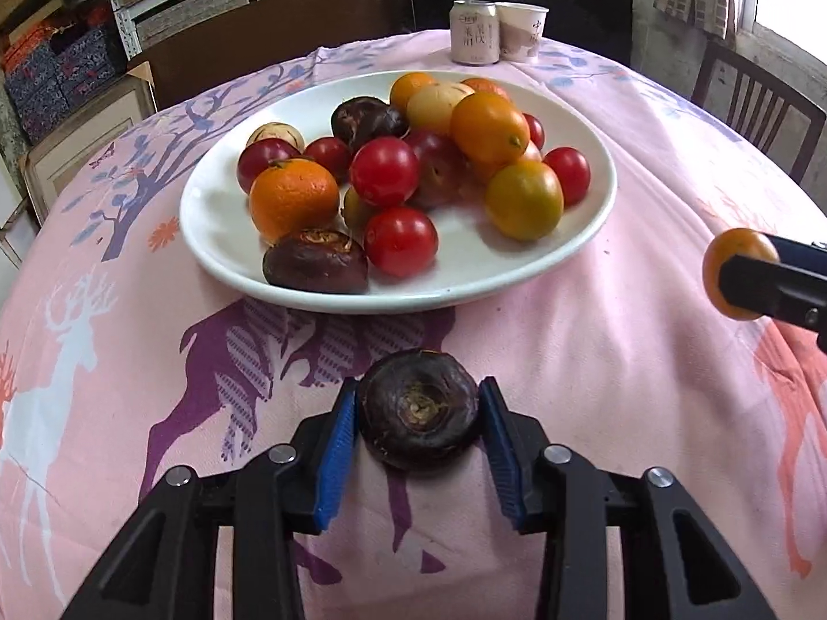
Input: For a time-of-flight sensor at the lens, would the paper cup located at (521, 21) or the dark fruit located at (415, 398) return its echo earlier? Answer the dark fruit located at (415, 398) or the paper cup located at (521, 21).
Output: The dark fruit
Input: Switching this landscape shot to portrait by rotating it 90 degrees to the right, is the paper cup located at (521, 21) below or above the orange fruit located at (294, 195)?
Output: Below
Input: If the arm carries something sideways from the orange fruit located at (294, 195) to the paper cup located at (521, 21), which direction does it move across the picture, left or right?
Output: Right
